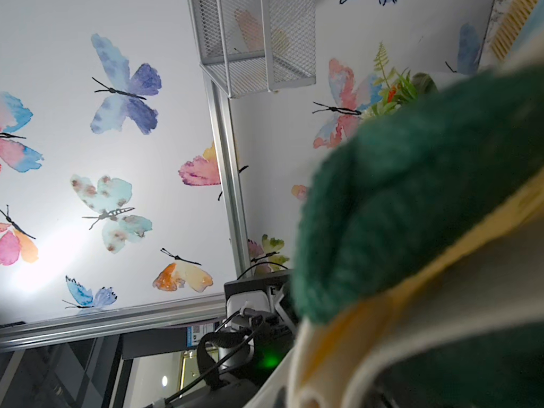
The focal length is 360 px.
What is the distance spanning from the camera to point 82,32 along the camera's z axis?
0.525 meters

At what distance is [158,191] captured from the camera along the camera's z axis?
65.2 cm

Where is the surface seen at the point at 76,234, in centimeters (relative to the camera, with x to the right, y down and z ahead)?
(-34.5, 5.2, 68.1)

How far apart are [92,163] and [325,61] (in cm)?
41.1

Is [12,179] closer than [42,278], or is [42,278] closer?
[12,179]

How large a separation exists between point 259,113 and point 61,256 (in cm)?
44.1

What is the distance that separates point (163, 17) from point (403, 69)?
36.9cm

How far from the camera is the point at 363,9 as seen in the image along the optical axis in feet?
1.690

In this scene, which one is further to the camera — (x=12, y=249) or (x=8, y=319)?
(x=8, y=319)

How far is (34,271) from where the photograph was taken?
707mm

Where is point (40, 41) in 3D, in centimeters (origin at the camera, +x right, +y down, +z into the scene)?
(-31.4, -20.9, 53.0)

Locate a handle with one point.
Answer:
[541,266]

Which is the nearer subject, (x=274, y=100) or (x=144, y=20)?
(x=144, y=20)

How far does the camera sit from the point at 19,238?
675 millimetres

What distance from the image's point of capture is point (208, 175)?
641 millimetres

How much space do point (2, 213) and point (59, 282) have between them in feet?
0.494

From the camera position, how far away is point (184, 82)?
56.4 cm

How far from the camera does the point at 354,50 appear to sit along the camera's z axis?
0.546m
